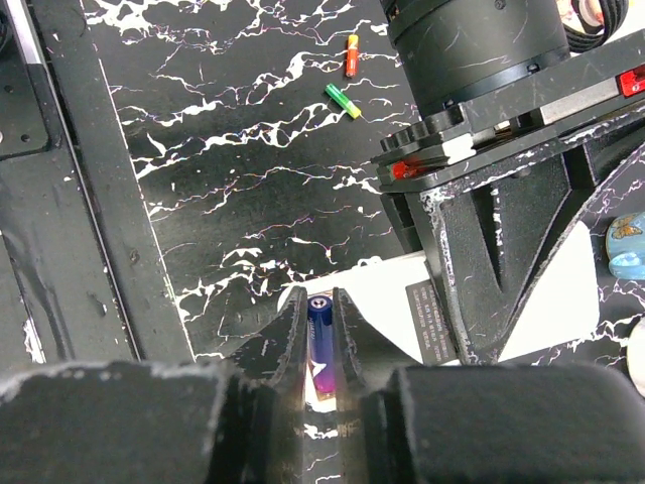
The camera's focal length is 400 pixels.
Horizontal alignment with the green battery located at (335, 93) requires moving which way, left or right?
right

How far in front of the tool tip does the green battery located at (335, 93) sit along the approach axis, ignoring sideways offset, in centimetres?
29.6 centimetres

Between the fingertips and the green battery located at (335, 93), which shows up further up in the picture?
the green battery located at (335, 93)

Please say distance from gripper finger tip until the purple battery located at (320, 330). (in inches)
0.6 inches

